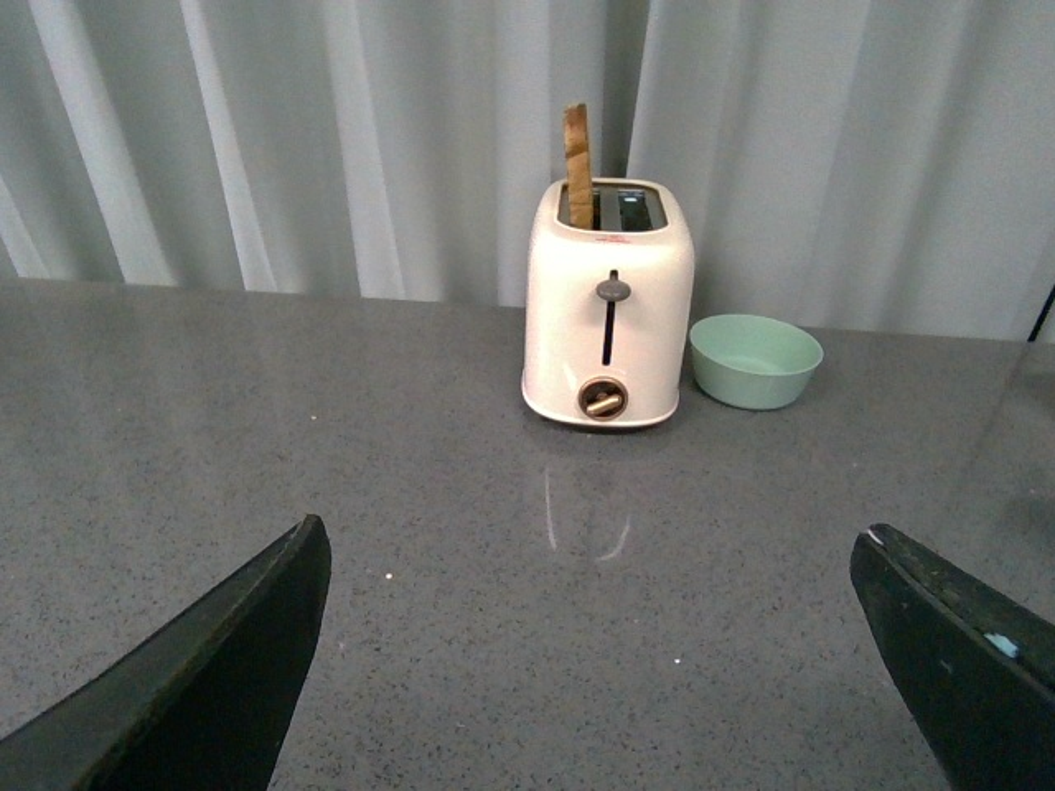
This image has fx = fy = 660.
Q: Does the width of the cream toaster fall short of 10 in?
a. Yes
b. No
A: a
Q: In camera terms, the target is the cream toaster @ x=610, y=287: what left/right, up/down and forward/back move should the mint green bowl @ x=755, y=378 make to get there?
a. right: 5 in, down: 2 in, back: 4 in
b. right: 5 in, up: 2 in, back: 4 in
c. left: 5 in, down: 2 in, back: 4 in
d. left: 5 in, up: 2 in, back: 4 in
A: d
